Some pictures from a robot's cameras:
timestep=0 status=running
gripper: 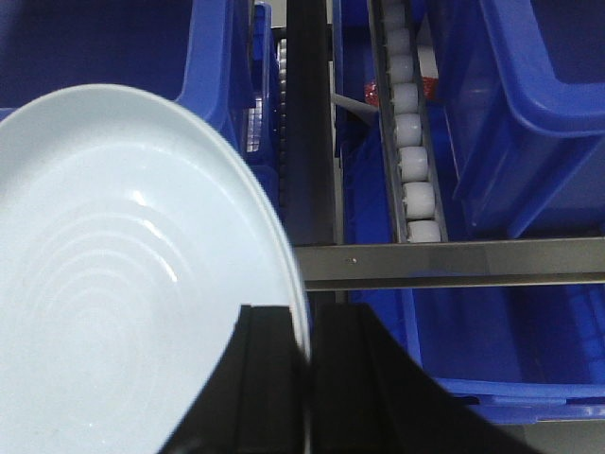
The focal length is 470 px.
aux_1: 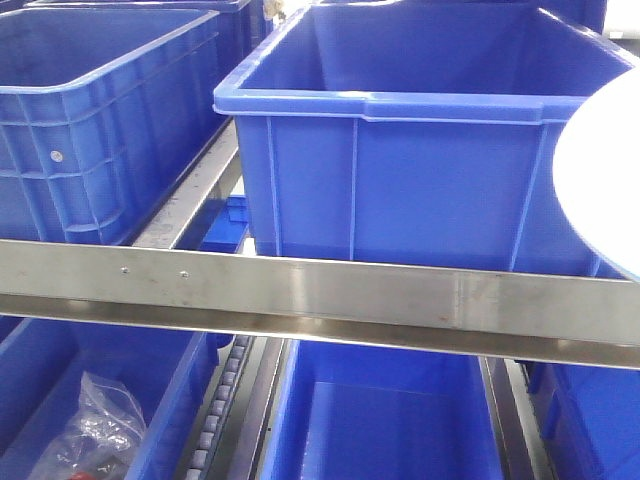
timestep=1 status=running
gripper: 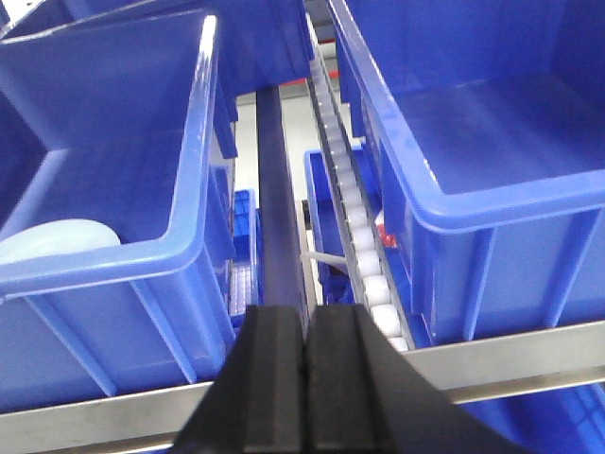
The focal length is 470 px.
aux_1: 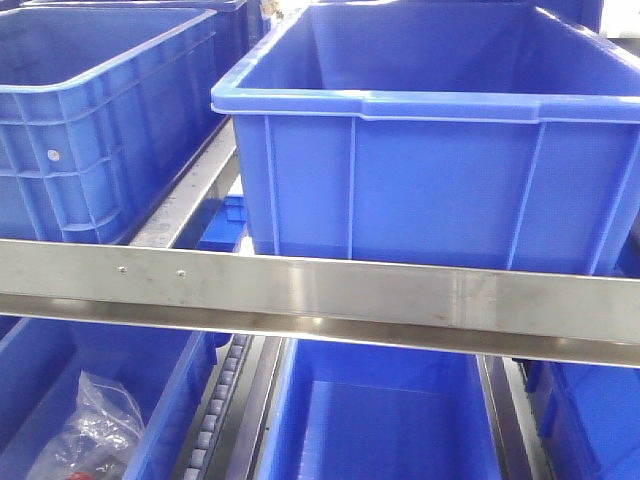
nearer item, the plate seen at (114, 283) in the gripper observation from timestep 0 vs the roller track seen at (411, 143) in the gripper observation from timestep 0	The plate.
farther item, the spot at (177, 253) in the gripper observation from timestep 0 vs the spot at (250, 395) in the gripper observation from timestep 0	The spot at (177, 253) in the gripper observation from timestep 0.
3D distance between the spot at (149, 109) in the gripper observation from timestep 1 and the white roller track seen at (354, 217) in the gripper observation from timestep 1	35cm.
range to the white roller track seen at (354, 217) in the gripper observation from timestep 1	53cm.
